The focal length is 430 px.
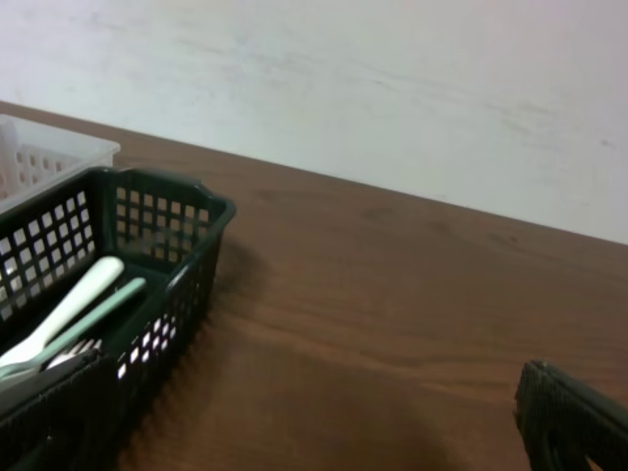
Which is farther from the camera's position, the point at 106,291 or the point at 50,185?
the point at 106,291

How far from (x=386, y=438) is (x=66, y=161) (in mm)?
347

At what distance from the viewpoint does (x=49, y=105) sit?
2.058ft

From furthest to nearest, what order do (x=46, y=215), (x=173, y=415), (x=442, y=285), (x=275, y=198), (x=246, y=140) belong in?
(x=246, y=140)
(x=275, y=198)
(x=442, y=285)
(x=46, y=215)
(x=173, y=415)

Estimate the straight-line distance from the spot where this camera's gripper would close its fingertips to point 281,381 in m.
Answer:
0.217

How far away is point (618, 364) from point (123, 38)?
669mm

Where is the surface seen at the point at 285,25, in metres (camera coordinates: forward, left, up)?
(0.515, 0.034, 0.256)

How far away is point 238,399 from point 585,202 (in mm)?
538

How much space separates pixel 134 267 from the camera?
368mm

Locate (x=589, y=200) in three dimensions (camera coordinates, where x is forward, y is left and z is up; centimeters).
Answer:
(57.6, -37.6, 4.7)

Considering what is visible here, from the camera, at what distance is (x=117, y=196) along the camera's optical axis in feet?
1.127

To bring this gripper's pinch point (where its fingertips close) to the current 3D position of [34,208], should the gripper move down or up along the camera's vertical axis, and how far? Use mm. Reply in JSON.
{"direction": "up", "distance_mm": 52}

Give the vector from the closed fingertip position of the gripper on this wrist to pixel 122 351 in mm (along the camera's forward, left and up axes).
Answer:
(99, 88, -19)

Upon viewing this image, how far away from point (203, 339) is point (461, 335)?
220 mm

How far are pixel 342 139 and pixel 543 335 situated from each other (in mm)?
342

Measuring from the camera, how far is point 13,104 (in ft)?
2.093

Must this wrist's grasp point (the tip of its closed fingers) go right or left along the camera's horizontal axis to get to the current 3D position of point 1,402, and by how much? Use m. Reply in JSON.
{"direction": "left", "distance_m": 0.051}

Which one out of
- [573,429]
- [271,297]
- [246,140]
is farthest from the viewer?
[246,140]

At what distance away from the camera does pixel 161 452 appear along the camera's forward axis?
24.3 cm

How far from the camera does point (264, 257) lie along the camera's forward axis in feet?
1.388

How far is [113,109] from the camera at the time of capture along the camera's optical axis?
0.612m

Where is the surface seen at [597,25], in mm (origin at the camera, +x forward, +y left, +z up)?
(472, -319, 237)

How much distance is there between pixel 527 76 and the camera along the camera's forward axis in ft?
1.669

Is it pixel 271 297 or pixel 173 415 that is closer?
pixel 173 415

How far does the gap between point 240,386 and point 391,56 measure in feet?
1.383

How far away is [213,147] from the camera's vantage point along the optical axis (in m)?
0.618

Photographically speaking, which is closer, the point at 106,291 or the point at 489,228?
the point at 106,291
